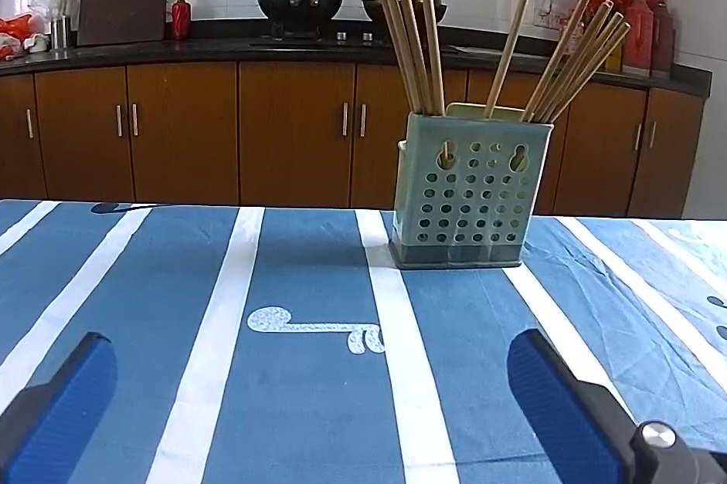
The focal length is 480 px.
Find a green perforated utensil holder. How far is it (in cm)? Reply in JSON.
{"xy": [468, 174], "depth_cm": 40.6}
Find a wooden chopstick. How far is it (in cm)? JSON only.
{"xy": [429, 4], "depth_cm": 30.9}
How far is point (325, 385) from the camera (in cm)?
29.0
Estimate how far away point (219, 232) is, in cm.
49.8
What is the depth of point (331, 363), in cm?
31.3
